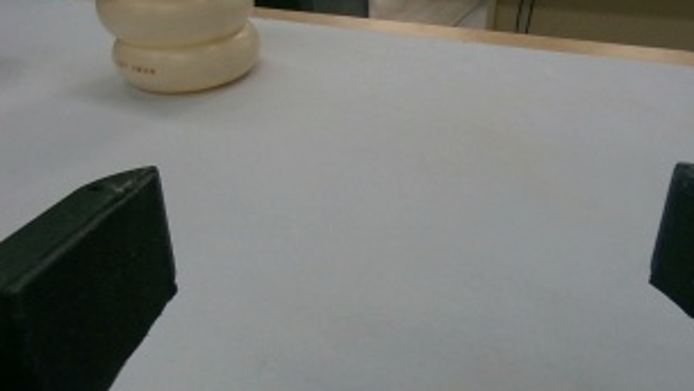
The picture puts the spot at [39, 117] at a depth of 33.0 cm.
The straight-line distance between the spot at [576, 351] and the spot at [39, 117] is 33.9 cm.
The distance between the lens and the spot at [21, 69] is 40.5 cm.
The camera's distance to the spot at [581, 248] comes out to 19.9 cm.
Between the spot at [581, 248] and the spot at [130, 69], the distance is 30.2 cm.
The range from the camera to the spot at [497, 310] is 17.6 cm.
